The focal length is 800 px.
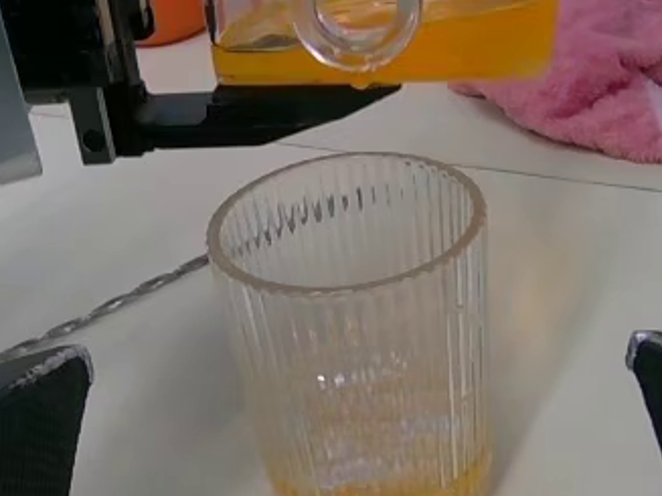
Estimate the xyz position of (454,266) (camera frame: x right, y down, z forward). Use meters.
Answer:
(0.027, 0.004, 0.178)

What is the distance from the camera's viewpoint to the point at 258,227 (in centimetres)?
21.5

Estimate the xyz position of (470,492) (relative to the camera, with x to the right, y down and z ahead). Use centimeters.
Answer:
(3.9, 6.9, 22.1)

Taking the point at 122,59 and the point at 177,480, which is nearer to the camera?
the point at 122,59

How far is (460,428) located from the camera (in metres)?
0.206

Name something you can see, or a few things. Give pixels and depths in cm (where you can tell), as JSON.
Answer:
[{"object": "pink cloth", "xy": [628, 63], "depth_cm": 42.3}, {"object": "ribbed glass", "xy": [349, 361]}]

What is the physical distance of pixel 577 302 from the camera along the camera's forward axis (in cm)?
30.3

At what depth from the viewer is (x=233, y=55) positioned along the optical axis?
213 mm

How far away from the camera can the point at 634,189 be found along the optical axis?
1.213ft

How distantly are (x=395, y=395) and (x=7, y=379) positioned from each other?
0.122 meters

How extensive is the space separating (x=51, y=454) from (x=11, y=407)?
0.042ft

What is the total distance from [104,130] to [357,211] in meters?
0.072

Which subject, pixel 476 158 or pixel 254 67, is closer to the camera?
pixel 254 67

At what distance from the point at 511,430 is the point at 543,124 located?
204 millimetres

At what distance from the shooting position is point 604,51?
41.4cm

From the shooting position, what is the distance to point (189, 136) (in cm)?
21.9

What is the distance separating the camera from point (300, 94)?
0.712 feet

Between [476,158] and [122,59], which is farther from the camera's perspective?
[476,158]
